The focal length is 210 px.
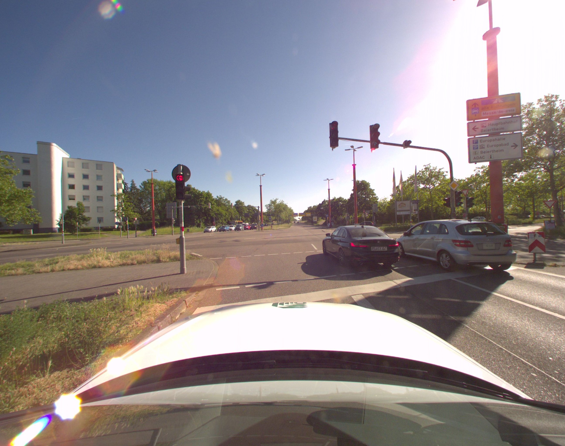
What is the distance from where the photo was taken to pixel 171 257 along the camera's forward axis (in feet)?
31.8

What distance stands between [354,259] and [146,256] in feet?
29.2

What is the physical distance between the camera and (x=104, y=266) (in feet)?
28.0

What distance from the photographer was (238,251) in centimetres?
1198

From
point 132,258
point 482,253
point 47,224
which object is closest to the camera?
point 482,253

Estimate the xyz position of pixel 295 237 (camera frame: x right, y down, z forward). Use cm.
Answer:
(96, 161, 2159)

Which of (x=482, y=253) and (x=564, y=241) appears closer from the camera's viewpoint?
(x=482, y=253)

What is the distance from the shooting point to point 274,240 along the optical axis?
1844 cm

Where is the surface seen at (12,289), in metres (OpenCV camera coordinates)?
(-7.31, 1.78, 5.65)

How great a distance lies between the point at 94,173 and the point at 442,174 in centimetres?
7805

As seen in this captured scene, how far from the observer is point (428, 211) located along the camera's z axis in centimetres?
7208

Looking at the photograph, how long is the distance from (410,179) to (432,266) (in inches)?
1445

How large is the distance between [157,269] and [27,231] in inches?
2336

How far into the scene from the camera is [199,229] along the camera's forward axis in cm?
6702

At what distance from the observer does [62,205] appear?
5123cm

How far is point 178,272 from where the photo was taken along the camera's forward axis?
270 inches

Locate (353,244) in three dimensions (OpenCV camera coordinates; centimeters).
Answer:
(210, 68, 660)

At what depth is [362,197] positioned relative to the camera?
2420 inches

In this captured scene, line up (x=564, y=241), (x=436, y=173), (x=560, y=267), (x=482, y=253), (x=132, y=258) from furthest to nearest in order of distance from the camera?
1. (x=436, y=173)
2. (x=564, y=241)
3. (x=132, y=258)
4. (x=560, y=267)
5. (x=482, y=253)

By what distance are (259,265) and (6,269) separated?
982 centimetres

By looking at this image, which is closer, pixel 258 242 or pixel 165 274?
pixel 165 274

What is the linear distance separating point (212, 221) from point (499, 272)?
8048 cm

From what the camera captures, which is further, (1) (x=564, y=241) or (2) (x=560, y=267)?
(1) (x=564, y=241)
